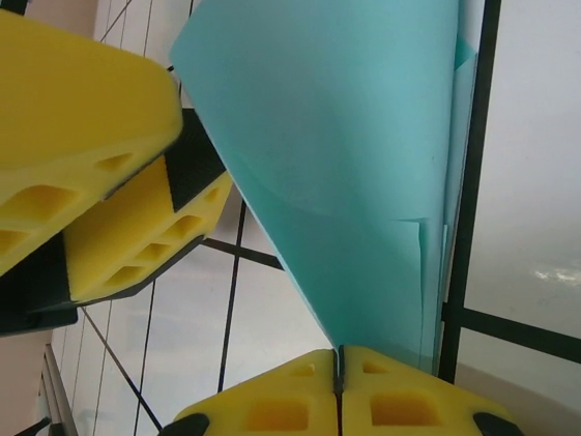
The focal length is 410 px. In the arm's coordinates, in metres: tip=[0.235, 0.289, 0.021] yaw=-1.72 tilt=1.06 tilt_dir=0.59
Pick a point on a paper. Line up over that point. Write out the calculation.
Paper: pixel (352, 153)
Going straight down, the gripper lands at: (377, 366)
Gap right in the picture ≈ 0.003 m
Gap up in the picture ≈ 0.052 m
Picture right, in the arm's axes = (cos(yaw), sin(yaw)) = (cos(-1.72), sin(-1.72)) = (-0.149, -0.989)
Picture up, in the arm's axes = (-sin(yaw), cos(yaw)) = (0.989, -0.149)
Move = gap right × picture right + gap up × picture up = 0.003 × (-0.149, -0.989) + 0.052 × (0.989, -0.149) = (0.051, -0.011) m
Goal = tip + move = (0.235, 0.289) + (0.051, -0.011) = (0.286, 0.278) m
Distance to move = √(0.051² + (-0.011)²) = 0.052 m
Lined up before moving (within 0.02 m)? 0.052 ≥ 0.02, so no
